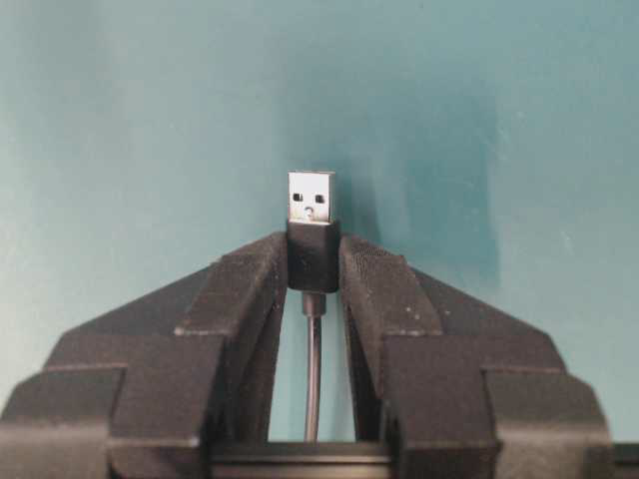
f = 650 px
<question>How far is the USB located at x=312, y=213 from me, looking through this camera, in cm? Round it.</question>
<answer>16 centimetres.</answer>
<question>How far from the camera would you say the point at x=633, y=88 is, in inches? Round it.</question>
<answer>5 inches.</answer>
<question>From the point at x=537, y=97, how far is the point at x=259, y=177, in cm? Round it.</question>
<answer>6 centimetres.</answer>
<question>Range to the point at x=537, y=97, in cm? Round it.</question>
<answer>14 centimetres.</answer>
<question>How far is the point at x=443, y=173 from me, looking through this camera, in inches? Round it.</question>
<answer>6 inches.</answer>
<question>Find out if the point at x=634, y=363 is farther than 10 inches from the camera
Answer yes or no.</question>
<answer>No.</answer>
